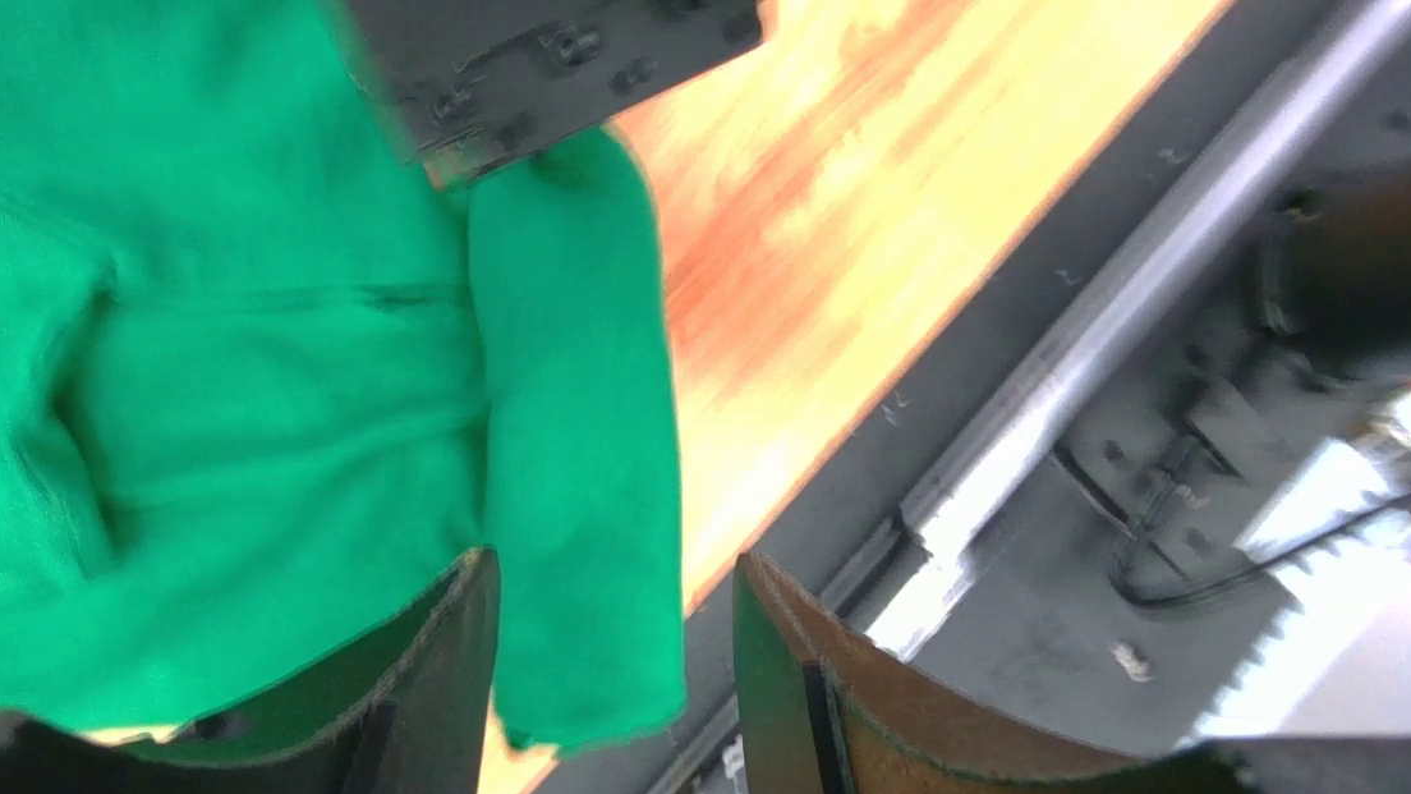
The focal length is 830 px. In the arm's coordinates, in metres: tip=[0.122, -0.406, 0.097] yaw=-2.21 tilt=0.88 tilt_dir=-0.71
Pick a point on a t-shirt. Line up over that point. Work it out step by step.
T-shirt: at (580, 481)
Where the gripper would land: (600, 546)
Offset right in the image ≈ -0.006 m
Offset up in the image ≈ 0.016 m
Image right, in the arm's axes = (cos(yaw), sin(yaw)) = (cos(-2.21), sin(-2.21)) = (-0.597, -0.803)
Image up, in the arm's axes = (-sin(yaw), cos(yaw)) = (0.803, -0.597)
Move = offset right × image right + offset up × image up = -0.006 × (-0.597, -0.803) + 0.016 × (0.803, -0.597) = (0.016, -0.005) m
New position = tip + move = (0.122, -0.406) + (0.016, -0.005) = (0.138, -0.411) m
Length of the move = √(0.016² + (-0.005)²) = 0.017 m
Lined up to begin with (within 0.02 m)? 0.017 < 0.02, so yes
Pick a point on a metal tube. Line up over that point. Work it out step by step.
Metal tube: at (1039, 423)
Where the gripper would land: (600, 546)
Offset right in the image ≈ 0.137 m
Offset up in the image ≈ 0.034 m
Image right, in the arm's axes = (cos(yaw), sin(yaw)) = (cos(-2.21), sin(-2.21)) = (-0.597, -0.803)
Image up, in the arm's axes = (-sin(yaw), cos(yaw)) = (0.803, -0.597)
Move = offset right × image right + offset up × image up = 0.137 × (-0.597, -0.803) + 0.034 × (0.803, -0.597) = (-0.054, -0.130) m
New position = tip + move = (0.122, -0.406) + (-0.054, -0.130) = (0.068, -0.536) m
Length of the move = √((-0.054)² + (-0.130)²) = 0.141 m
Lined up to begin with (within 0.02 m)? 0.141 ≥ 0.02, so no
